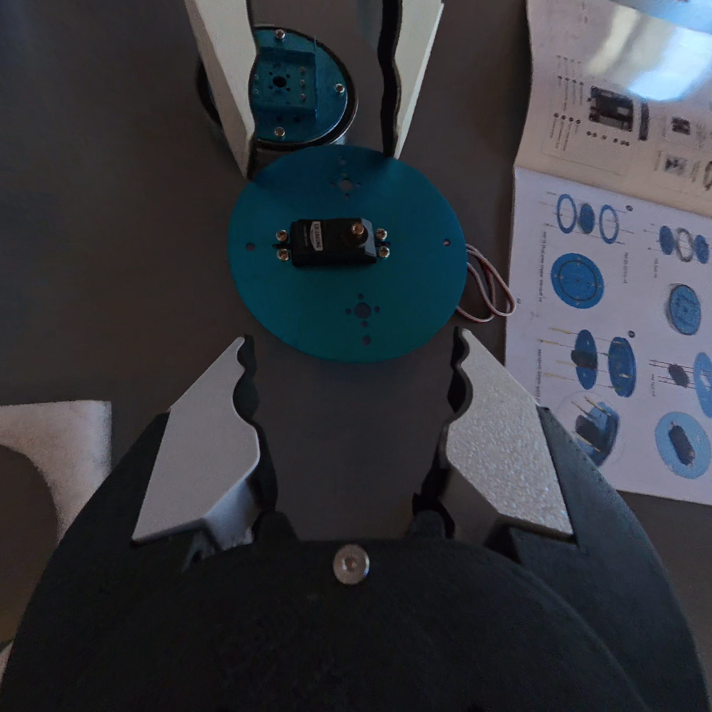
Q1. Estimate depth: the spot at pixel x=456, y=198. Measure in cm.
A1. 20.3 centimeters

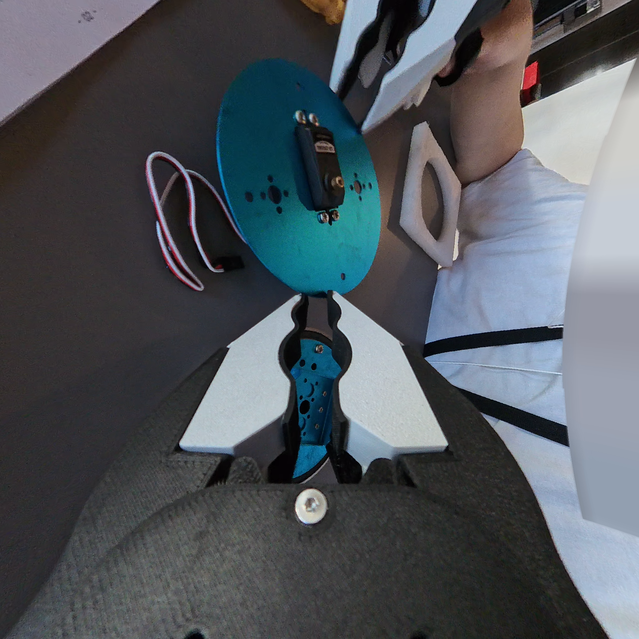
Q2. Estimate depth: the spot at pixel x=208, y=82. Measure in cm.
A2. 13.6 centimeters

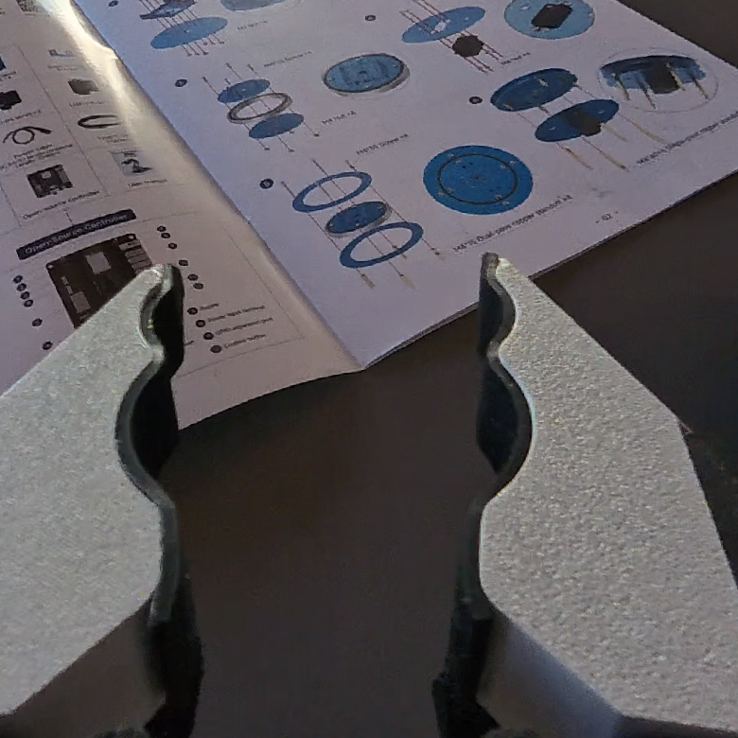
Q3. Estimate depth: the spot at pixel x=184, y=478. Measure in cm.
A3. 21.2 centimeters

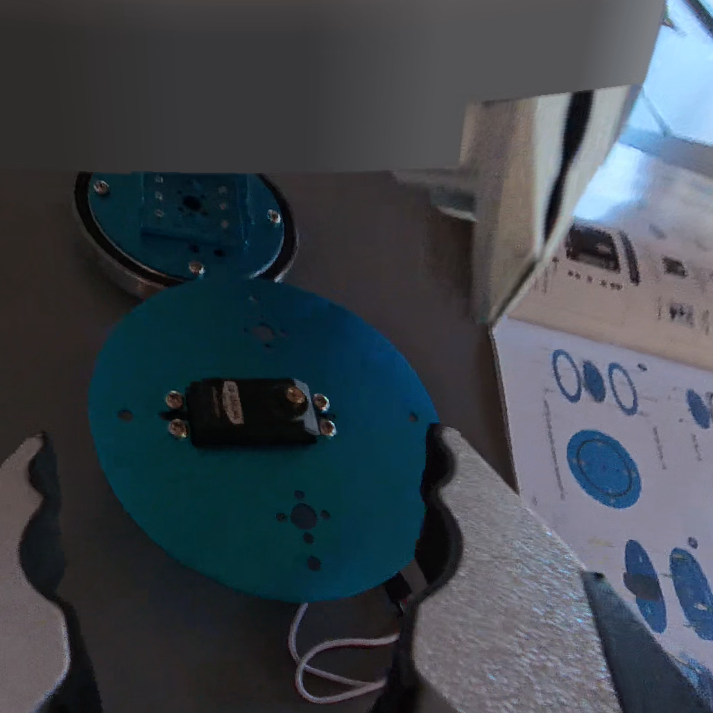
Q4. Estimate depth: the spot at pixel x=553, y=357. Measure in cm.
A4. 31.0 centimeters

